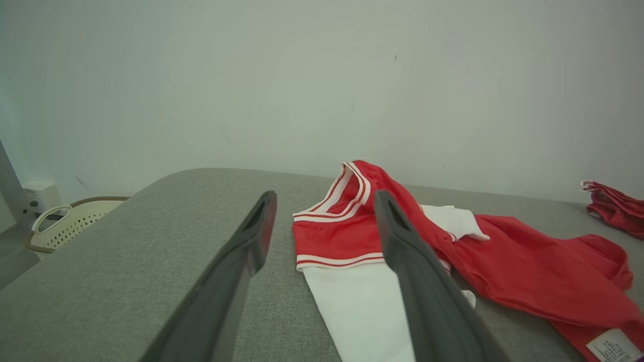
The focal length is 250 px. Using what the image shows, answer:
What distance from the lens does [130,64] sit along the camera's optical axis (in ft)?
1.795

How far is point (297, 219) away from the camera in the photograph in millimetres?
290

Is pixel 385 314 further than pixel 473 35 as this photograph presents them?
No

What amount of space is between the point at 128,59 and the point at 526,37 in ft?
2.888

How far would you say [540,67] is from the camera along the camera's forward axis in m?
0.518

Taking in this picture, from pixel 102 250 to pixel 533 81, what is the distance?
821mm

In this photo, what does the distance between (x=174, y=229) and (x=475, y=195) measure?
496 mm

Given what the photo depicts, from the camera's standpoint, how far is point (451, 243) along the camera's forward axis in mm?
236

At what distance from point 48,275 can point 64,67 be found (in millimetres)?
591

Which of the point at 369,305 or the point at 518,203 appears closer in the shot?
the point at 369,305

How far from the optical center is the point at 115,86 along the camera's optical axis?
22.26 inches

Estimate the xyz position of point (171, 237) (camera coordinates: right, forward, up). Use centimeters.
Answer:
(-16.9, 27.7, -7.3)

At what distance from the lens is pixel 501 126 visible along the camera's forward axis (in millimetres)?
568

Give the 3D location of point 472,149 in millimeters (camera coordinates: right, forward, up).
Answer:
(375, 592, 60)

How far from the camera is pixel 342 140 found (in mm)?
593

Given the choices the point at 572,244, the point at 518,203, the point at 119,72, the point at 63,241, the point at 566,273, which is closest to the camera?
the point at 566,273

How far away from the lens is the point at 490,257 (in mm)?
244

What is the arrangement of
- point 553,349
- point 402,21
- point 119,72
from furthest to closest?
1. point 119,72
2. point 402,21
3. point 553,349

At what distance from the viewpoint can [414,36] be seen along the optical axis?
50.7 centimetres

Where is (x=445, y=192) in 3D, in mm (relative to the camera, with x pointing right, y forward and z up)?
(232, 451, -35)

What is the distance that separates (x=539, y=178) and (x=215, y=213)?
0.767 m

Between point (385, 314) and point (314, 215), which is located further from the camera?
point (314, 215)

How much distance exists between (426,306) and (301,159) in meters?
0.561
